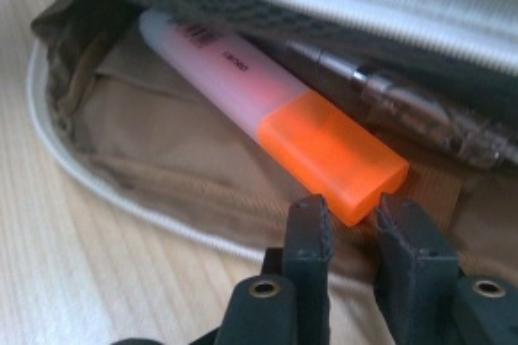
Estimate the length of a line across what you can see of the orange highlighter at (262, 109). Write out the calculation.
True size ~ 2.4 cm
Edges: (244, 130), (292, 77)
Size in the image = sqrt((292 - 244)**2 + (130 - 77)**2) = 72 px
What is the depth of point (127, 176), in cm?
13.1
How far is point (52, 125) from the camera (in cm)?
13.2
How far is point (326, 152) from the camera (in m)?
0.10
